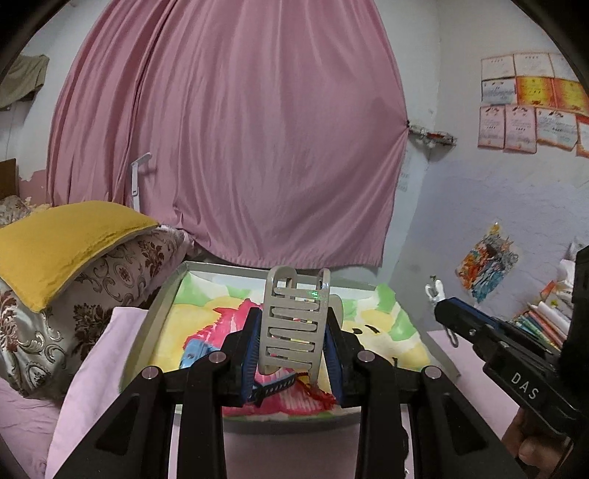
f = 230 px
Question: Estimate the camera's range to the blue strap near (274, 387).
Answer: about 6.9 inches

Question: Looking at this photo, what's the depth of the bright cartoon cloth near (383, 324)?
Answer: about 13.0 inches

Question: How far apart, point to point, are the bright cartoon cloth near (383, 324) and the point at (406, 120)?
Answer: about 53.0 inches

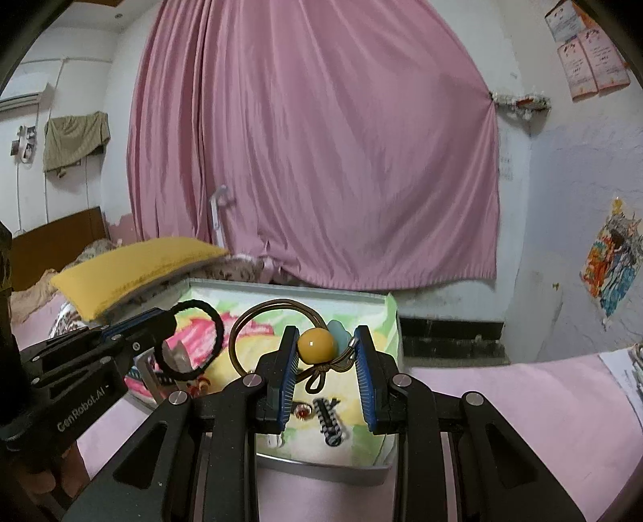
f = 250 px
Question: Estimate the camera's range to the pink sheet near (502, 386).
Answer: about 7.3 inches

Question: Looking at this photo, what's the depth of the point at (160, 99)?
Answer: about 43.7 inches

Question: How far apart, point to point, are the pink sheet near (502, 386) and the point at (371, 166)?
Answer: about 43.3 inches

